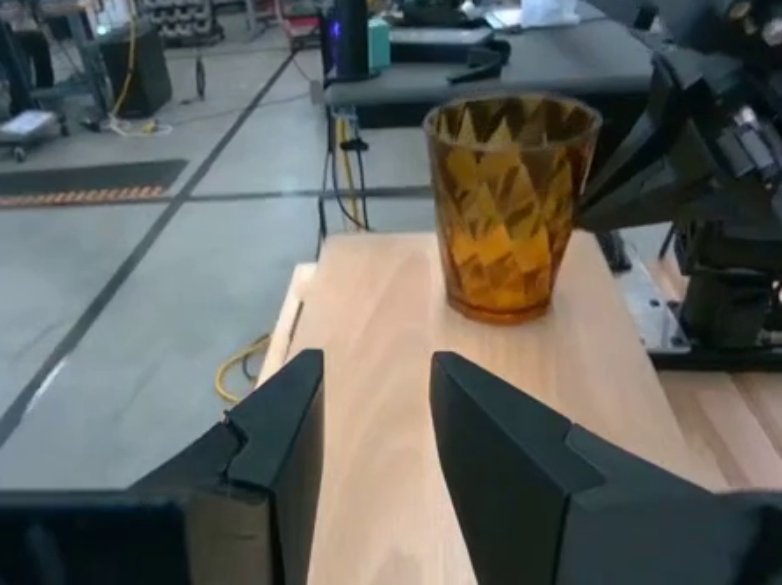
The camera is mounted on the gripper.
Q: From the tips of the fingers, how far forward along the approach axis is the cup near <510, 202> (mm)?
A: About 184 mm.
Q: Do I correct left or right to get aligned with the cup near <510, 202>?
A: Right.
